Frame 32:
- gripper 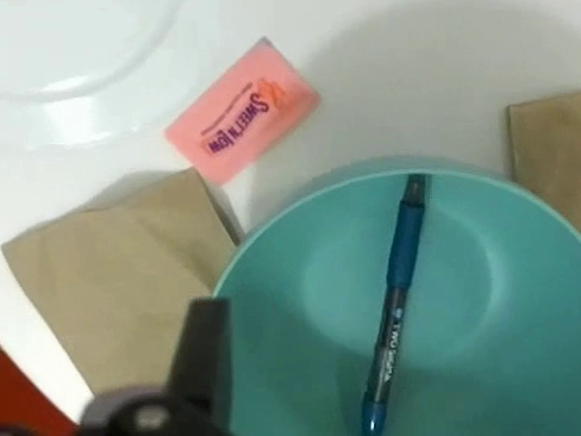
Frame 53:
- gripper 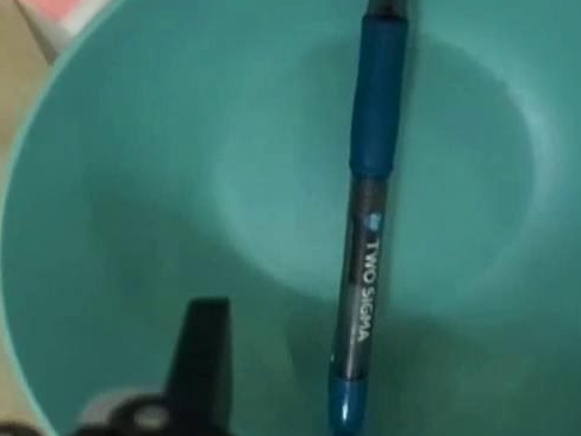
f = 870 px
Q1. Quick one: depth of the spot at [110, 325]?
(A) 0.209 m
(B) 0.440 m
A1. A

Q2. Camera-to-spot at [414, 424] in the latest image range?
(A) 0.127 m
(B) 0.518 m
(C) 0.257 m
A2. C

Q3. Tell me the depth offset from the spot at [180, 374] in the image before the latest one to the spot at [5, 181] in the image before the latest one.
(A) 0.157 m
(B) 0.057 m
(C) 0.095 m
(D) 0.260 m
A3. D

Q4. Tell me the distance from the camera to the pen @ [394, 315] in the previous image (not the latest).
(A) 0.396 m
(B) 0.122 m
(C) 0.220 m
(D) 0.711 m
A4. A

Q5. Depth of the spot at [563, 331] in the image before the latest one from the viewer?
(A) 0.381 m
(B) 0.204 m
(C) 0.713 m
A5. A

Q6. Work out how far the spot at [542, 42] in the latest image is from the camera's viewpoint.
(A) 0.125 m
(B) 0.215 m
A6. B

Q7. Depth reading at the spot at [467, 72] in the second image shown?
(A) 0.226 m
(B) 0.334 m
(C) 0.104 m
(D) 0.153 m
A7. A

